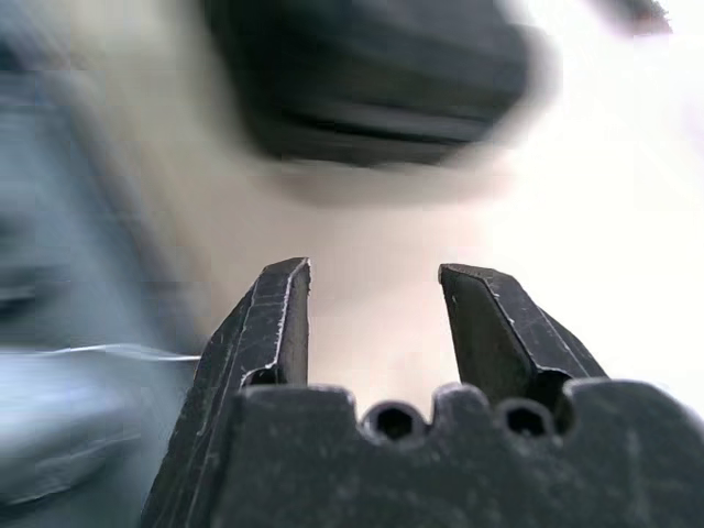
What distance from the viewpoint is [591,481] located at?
47 mm

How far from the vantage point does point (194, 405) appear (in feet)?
0.198

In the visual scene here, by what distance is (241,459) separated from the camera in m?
0.051

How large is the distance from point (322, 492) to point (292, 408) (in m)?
0.012

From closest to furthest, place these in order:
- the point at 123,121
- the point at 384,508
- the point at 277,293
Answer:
the point at 384,508 < the point at 277,293 < the point at 123,121

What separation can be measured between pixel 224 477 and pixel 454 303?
0.204 feet

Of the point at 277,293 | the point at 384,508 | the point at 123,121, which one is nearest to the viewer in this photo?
the point at 384,508

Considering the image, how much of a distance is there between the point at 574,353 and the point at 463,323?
0.027m

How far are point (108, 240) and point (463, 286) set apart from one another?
0.501 feet

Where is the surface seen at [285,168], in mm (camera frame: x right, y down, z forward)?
(-23, -35, 165)

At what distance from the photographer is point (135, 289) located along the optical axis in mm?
177

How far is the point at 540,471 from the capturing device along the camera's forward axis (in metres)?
0.048

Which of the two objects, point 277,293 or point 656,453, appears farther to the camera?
point 277,293

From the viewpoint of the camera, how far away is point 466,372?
0.087 meters

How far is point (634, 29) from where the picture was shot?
1.426ft

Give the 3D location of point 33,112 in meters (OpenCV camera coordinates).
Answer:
(-0.133, -0.063, 0.184)

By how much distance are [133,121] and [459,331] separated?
12.5 cm

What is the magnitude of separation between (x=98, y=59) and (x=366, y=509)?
0.538ft

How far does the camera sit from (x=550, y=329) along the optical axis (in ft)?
0.227

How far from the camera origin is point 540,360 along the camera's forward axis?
0.063 m

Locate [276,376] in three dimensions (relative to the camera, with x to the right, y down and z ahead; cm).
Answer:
(-1.0, 1.6, 6.2)

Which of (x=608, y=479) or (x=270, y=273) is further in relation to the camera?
(x=270, y=273)
